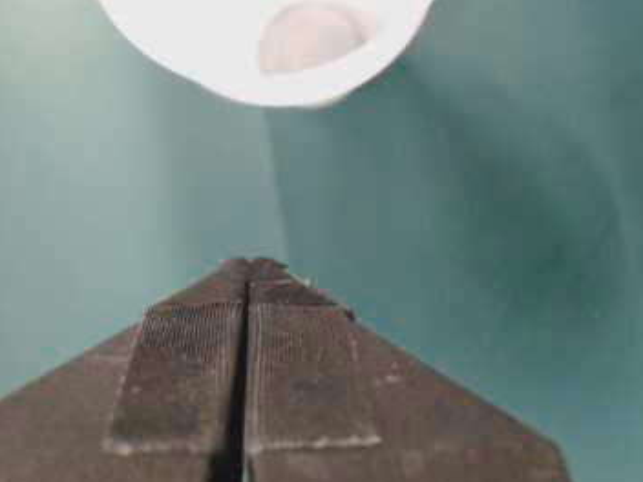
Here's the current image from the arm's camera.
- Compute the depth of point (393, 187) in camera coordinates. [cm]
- About 30.8 cm
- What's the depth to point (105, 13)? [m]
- About 0.323 m
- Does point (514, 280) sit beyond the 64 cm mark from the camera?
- No
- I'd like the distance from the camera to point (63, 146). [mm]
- About 315 mm
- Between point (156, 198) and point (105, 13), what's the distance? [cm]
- About 5.4 cm
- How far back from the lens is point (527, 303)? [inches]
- About 11.8 in
